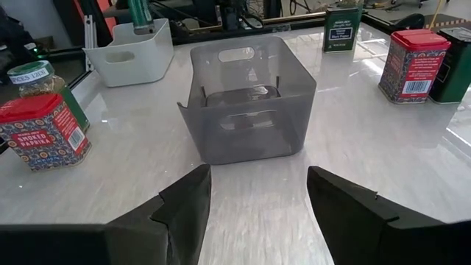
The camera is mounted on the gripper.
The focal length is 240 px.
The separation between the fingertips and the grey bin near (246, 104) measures 0.126 m.
